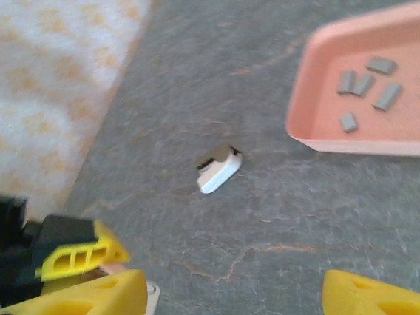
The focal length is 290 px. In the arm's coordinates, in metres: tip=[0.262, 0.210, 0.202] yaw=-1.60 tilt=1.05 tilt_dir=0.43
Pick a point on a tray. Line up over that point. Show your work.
Tray: pixel (342, 143)
Spot straight below the gripper: (379, 298)
Error right in the image ~ 0.003 m
Error up in the image ~ 0.122 m
Image right, in the arm's axes = (cos(yaw), sin(yaw)) = (cos(-1.60), sin(-1.60)) = (-0.029, -1.000)
Image up, in the arm's axes = (-sin(yaw), cos(yaw)) = (1.000, -0.029)
Move = error right * image right + error up * image up = 0.003 * (-0.029, -1.000) + 0.122 * (1.000, -0.029) = (0.122, -0.007) m
Target = tip + move = (0.262, 0.210) + (0.122, -0.007) = (0.384, 0.203) m
Distance to move = sqrt(0.122**2 + (-0.007)**2) = 0.122 m
Lined up already (within 0.02 m)? 0.122 >= 0.02, so no
